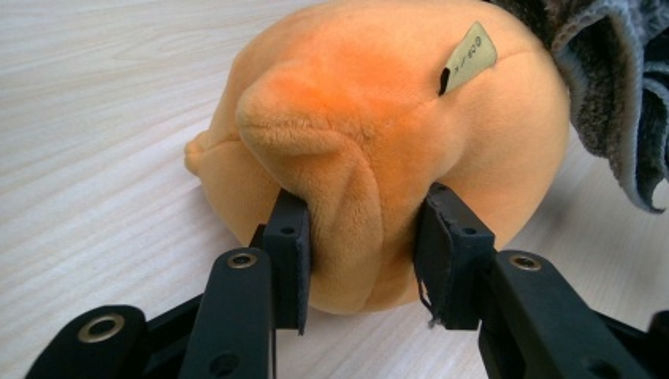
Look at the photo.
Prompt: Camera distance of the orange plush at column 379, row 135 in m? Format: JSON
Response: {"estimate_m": 0.081}

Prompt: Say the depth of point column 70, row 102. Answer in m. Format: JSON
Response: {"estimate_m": 0.176}

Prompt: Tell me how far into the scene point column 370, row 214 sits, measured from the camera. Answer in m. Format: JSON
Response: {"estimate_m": 0.087}

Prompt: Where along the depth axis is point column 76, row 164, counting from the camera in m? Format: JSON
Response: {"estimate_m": 0.158}

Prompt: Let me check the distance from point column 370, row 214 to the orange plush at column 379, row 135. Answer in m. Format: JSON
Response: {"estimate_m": 0.020}

